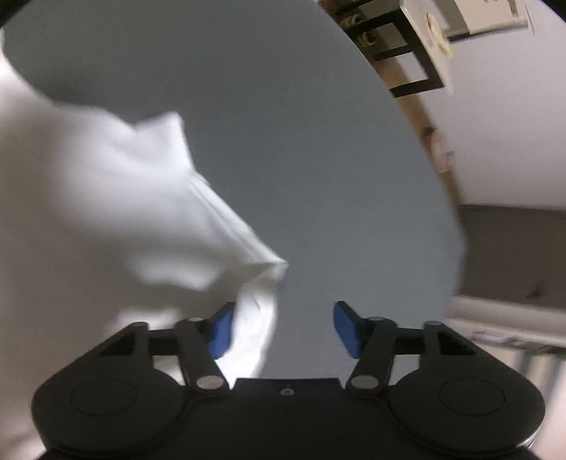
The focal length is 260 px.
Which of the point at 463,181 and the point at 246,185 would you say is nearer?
the point at 246,185

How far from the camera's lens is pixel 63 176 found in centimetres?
9.9

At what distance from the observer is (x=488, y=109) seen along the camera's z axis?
1132mm

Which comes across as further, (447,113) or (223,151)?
(447,113)

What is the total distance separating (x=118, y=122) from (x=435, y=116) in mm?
1883

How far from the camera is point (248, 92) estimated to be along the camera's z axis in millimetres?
164

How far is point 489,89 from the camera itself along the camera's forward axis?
998 mm

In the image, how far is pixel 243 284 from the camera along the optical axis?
0.173m

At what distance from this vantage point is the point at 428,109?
55.02 inches

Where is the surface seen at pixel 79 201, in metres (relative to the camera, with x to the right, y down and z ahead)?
(-0.107, -0.024, 0.106)

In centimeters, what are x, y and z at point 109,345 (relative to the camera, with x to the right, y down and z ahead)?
(-5.7, 3.1, 6.8)

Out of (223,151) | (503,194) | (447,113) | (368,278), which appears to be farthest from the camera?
(503,194)

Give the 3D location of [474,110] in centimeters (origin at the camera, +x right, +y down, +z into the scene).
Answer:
(117.7, -85.5, 120.6)

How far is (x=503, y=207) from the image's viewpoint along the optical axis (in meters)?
1.806

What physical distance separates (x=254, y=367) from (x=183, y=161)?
147 mm

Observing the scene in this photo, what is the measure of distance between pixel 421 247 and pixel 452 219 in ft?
0.550

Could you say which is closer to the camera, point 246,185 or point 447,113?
point 246,185

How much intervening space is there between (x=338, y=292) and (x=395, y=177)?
0.157 metres

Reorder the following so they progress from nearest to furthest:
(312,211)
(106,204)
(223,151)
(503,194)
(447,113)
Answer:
1. (106,204)
2. (223,151)
3. (312,211)
4. (447,113)
5. (503,194)

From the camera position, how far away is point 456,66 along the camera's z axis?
98.7 centimetres

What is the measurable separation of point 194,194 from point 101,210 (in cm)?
5.5

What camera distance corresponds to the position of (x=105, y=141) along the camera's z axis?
10.9cm

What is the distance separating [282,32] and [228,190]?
15.3 cm
